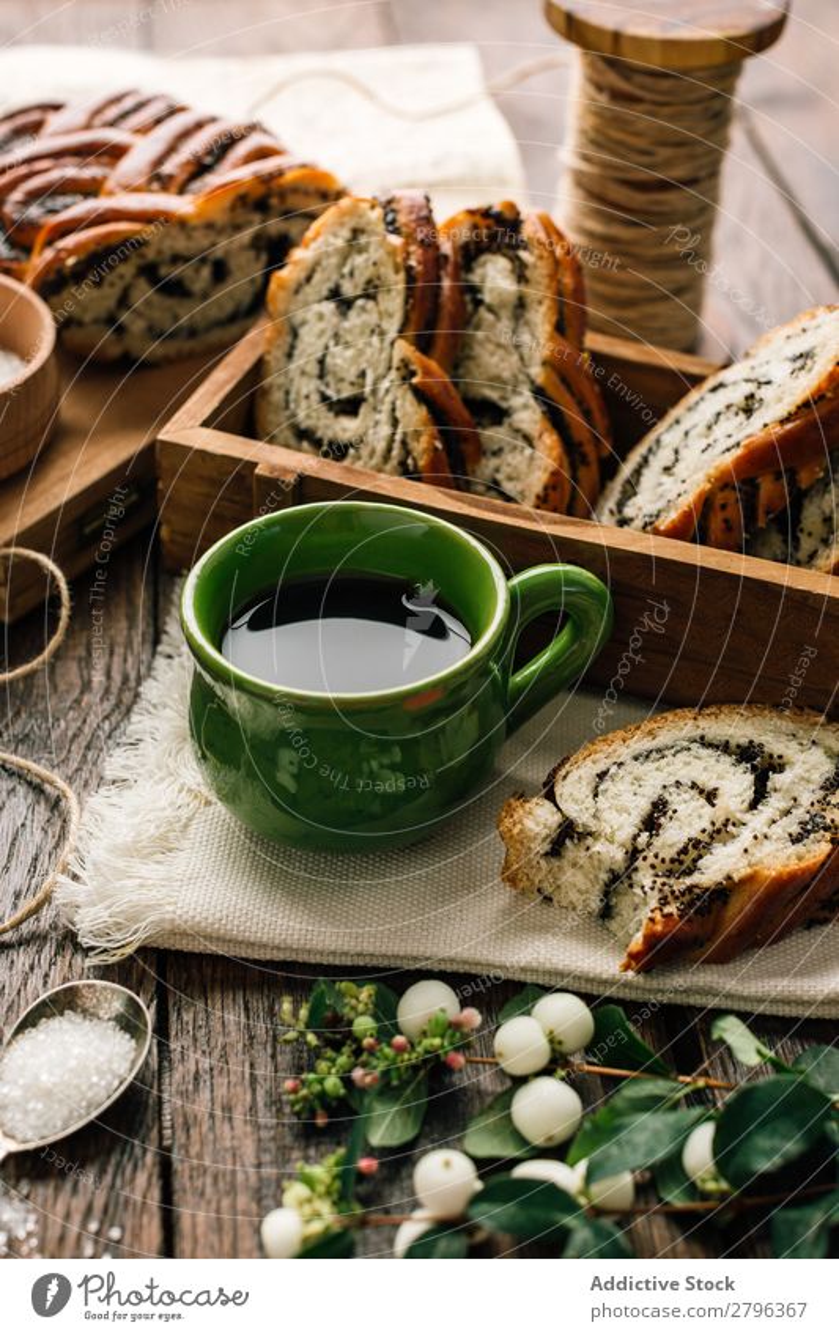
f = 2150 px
<question>Distance of the sliced poppy seed roll @ 523,356 from the lens? (in m) Answer in a sentence.</question>
<answer>Its depth is about 0.650 meters.</answer>
<question>Depth reading at the twine @ 646,191? (in m) Tell me briefly.</question>
<answer>About 0.752 meters from the camera.</answer>
<question>Is point 772,819 in front of point 225,189, as seen from the camera?</question>
<answer>yep</answer>
<question>What's the distance from my viewpoint to the green ceramic mug? (in m) Tell me briefly.</question>
<answer>0.544 meters from the camera.</answer>
